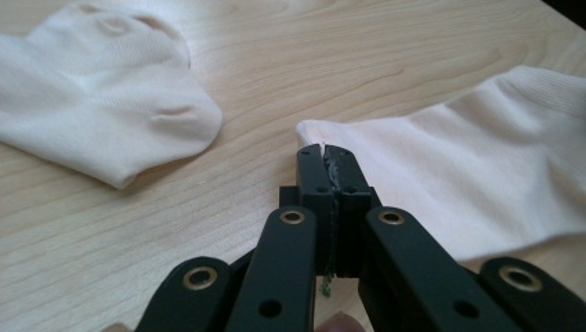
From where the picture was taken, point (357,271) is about 83mm away.
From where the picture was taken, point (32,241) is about 101mm away.
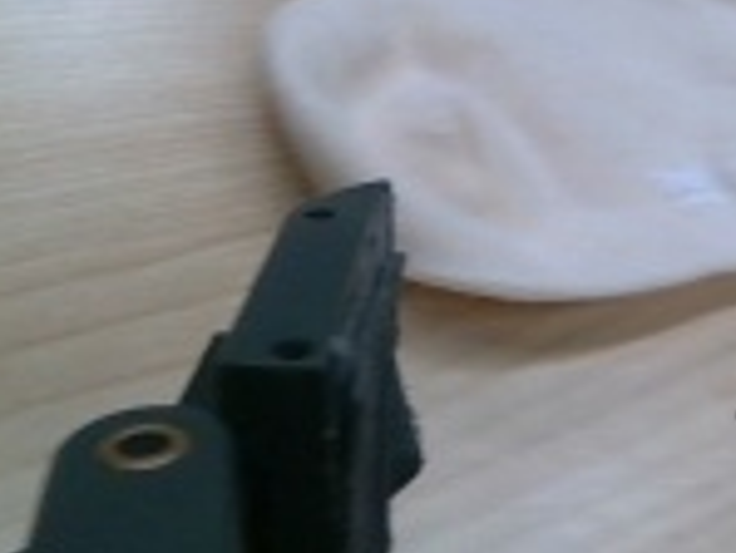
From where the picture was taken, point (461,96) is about 189mm away.
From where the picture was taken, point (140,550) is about 64mm away.
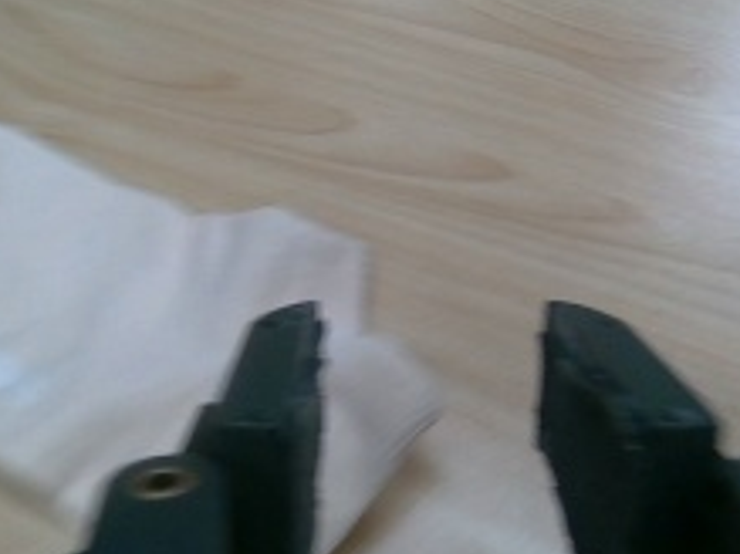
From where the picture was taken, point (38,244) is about 199mm away.
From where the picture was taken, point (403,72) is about 230mm away.
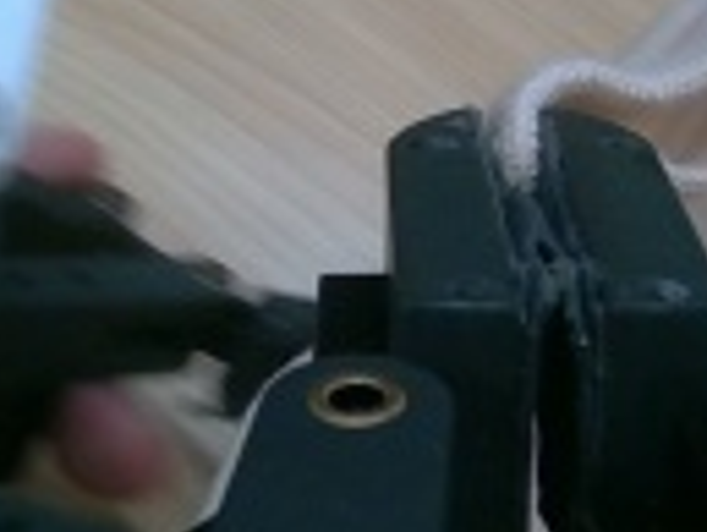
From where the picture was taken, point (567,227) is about 89mm away.
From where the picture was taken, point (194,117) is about 288mm away.
